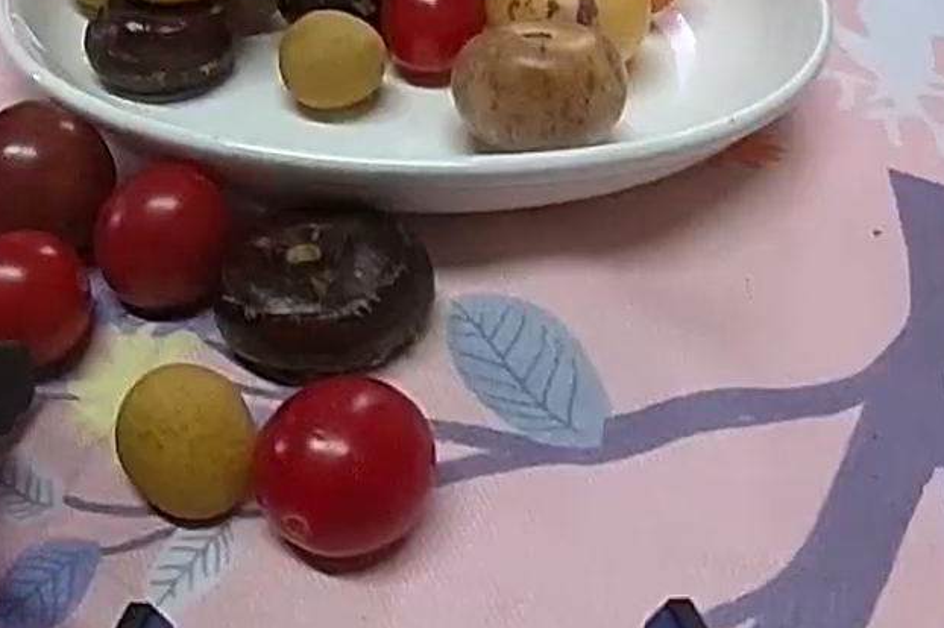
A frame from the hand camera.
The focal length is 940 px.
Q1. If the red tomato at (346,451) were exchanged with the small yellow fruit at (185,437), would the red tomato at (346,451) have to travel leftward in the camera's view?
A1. yes

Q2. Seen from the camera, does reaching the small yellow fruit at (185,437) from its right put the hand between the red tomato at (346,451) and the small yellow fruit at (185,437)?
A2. yes

